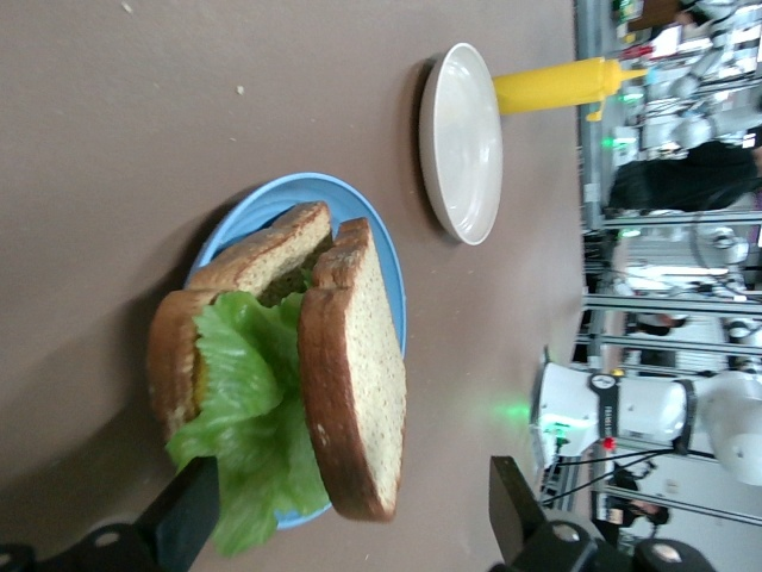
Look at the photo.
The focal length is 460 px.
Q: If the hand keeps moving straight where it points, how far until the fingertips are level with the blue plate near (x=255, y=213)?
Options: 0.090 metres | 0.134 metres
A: 0.090 metres
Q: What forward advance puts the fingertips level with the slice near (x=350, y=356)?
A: 0.006 metres
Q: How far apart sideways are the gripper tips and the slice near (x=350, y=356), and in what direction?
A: left: 0.002 metres
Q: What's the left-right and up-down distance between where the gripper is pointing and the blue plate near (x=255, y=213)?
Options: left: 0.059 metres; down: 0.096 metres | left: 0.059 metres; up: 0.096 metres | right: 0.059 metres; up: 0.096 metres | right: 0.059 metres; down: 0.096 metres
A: left: 0.059 metres; up: 0.096 metres
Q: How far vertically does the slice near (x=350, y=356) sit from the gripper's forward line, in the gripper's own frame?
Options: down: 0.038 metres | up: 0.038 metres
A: up: 0.038 metres
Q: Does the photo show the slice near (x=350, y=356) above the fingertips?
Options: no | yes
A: yes
